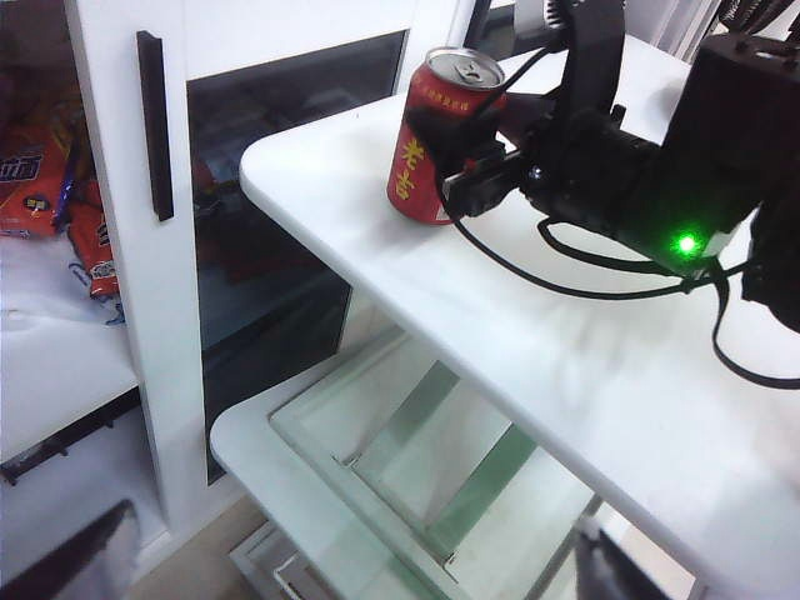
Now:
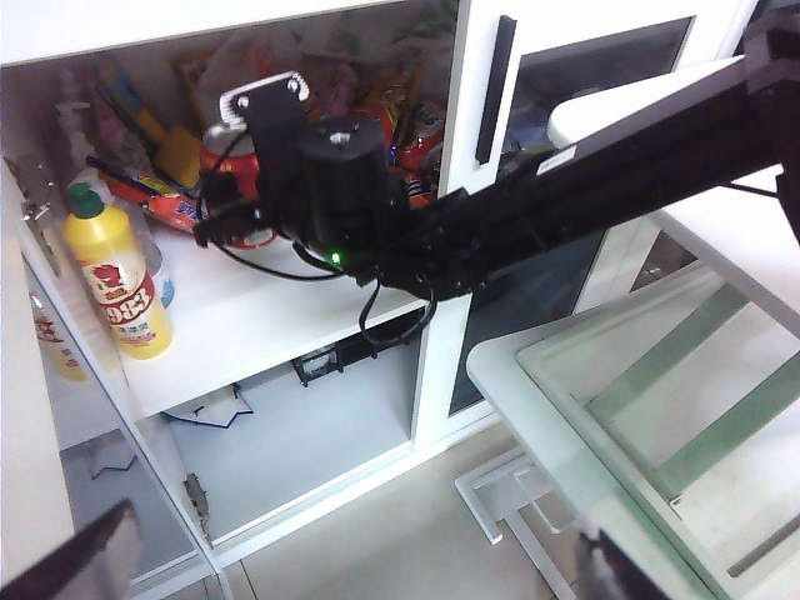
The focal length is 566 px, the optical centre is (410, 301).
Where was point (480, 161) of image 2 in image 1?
[161, 217]
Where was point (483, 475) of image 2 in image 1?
[260, 542]
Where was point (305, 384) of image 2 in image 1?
[12, 482]
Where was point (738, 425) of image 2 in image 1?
[499, 467]
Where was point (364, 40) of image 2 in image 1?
[24, 38]
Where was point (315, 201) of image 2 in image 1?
out of view
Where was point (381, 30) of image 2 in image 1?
[47, 25]
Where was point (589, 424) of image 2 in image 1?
[356, 489]
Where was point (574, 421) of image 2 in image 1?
[340, 489]
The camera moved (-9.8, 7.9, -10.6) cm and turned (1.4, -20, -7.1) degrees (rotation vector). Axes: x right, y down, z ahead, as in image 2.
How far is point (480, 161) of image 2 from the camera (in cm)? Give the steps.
Match in image 1: (161, 217)
Lens distortion: small
Without the rotation = (161, 217) rotated by (-1.4, 20, 7.1) degrees = (383, 221)
Disparity in x = 383 - 480 = -97 px
Pixels from centre = 383 - 410 = -27 px
Depth = (focal length × move right - pixels from centre × move ahead) / disparity = (566 × (-9.8) - (-27) × (-10.6)) / (-97) = (-5546.8 - 286.2) / (-97) = -5833 / (-97) = 60.1 cm
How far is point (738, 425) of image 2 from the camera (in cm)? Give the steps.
Match in image 1: (499, 467)
Lens distortion: small
Without the rotation = (499, 467) rotated by (-1.4, 20, 7.1) degrees = (697, 528)
Disparity in y = 528 - 425 = 103 px
Pixels from centre = 528 - 301 = 227 px
Depth = (focal length × move down - pixels from centre × move ahead) / disparity = (566 × 7.9 - 227 × (-10.6)) / 103 = (4471.4 - (-2406.2)) / 103 = 6877.6 / 103 = 66.8 cm
